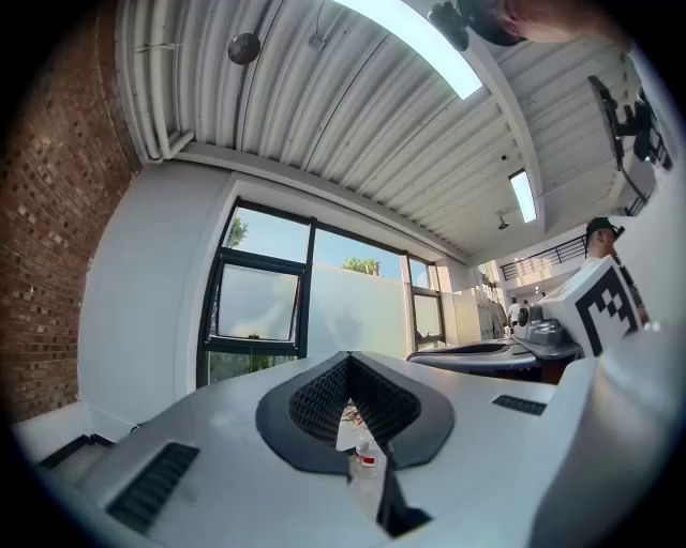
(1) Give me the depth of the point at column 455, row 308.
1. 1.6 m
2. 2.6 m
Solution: 2. 2.6 m
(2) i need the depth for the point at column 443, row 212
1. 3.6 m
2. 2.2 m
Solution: 2. 2.2 m
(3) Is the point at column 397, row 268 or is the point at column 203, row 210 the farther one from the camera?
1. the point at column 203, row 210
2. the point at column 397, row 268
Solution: 2. the point at column 397, row 268
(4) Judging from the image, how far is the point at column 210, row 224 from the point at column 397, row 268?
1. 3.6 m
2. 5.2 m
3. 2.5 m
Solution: 3. 2.5 m
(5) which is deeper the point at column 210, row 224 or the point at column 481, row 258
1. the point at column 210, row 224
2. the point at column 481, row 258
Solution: 2. the point at column 481, row 258
